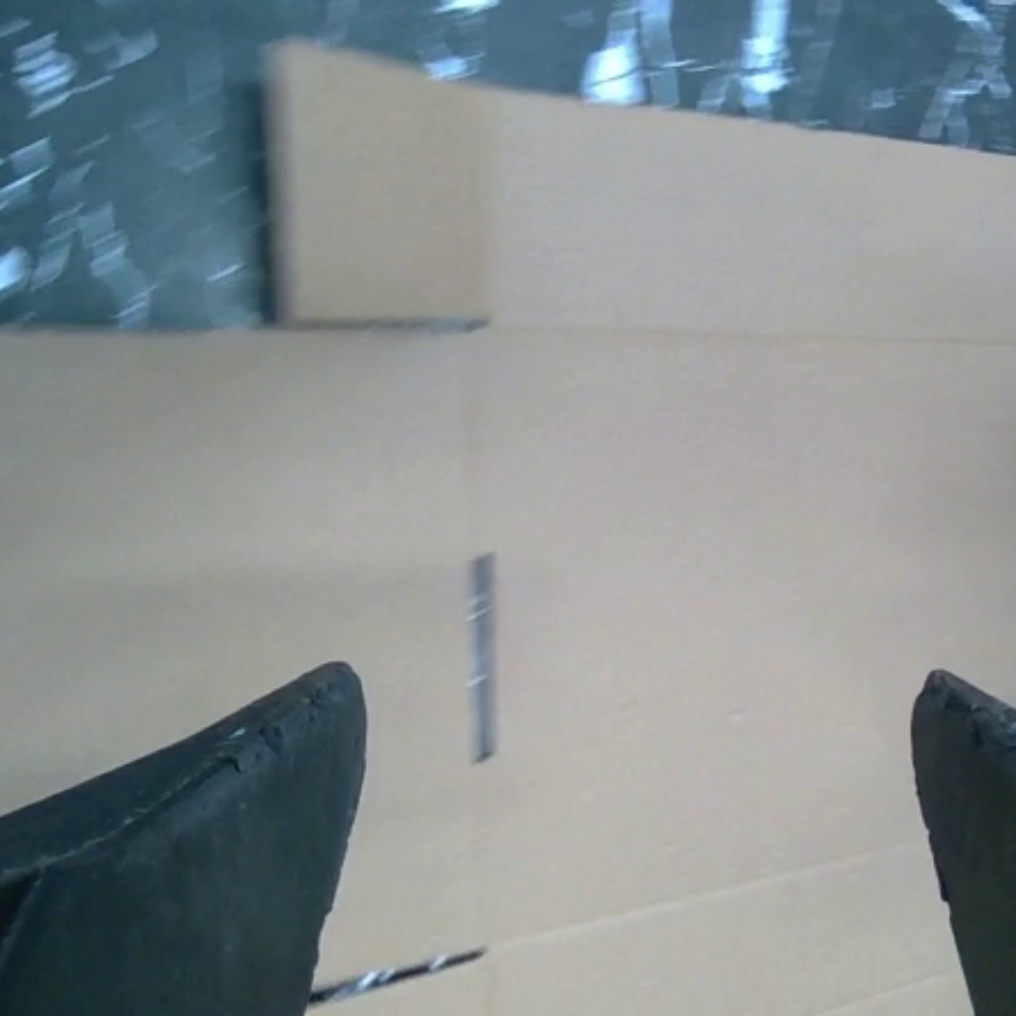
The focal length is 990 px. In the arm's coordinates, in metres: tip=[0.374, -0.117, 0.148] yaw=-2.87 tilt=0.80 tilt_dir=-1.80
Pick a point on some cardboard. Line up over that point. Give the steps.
Cardboard: pixel (834, 463)
Spot straight below the gripper: (422, 540)
Offset right in the image ≈ 0.132 m
Offset up in the image ≈ 0.015 m
Image right, in the arm's axes = (cos(yaw), sin(yaw)) = (cos(-2.87), sin(-2.87)) = (-0.963, -0.268)
Image up, in the arm's axes = (-sin(yaw), cos(yaw)) = (0.268, -0.963)
Move = offset right × image right + offset up × image up = 0.132 × (-0.963, -0.268) + 0.015 × (0.268, -0.963) = (-0.123, -0.050) m
New position = tip + move = (0.374, -0.117) + (-0.123, -0.050) = (0.251, -0.167) m
Distance to move = √((-0.123)² + (-0.050)²) = 0.133 m
Already lined up (within 0.02 m)? 0.133 ≥ 0.02, so no
